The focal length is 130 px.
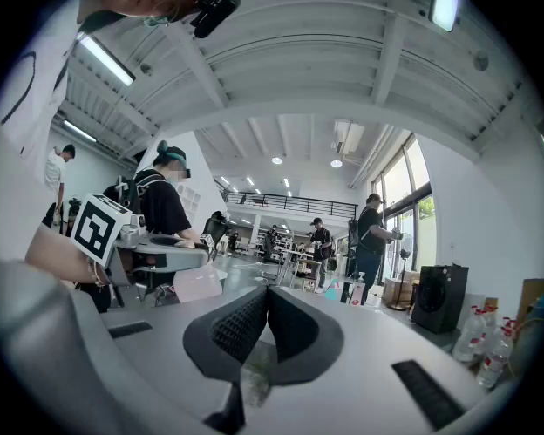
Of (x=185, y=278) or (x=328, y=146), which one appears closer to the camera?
(x=185, y=278)

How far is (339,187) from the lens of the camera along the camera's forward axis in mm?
6890

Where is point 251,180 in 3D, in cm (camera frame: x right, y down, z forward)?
(-126.0, -225.9, 788.1)

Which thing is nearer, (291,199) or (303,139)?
(303,139)

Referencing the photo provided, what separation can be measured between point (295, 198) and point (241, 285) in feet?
19.19

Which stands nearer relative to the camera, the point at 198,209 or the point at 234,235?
the point at 198,209

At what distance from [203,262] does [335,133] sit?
5916 millimetres

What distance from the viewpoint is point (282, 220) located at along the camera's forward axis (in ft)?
23.85

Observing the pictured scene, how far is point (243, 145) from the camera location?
6614mm

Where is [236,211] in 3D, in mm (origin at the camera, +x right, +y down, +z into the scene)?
(-2015, -348, 7344)

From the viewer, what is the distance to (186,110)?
158.9 cm

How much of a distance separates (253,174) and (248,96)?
6459 mm

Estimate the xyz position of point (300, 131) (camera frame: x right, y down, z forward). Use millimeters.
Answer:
(1302, -3952, 5332)

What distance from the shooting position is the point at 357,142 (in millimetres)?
4311

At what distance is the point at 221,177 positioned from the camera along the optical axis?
8022 millimetres

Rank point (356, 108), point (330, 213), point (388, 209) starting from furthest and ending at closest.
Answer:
point (330, 213) → point (388, 209) → point (356, 108)

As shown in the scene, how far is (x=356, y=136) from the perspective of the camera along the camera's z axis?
4.07 metres

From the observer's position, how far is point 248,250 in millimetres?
6706

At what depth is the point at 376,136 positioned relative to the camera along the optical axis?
386.9 cm

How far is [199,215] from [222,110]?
11.079 ft

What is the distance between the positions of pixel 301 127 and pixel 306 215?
4.22m

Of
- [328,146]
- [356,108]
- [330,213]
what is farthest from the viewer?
[330,213]

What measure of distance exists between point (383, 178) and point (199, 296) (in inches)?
261.30
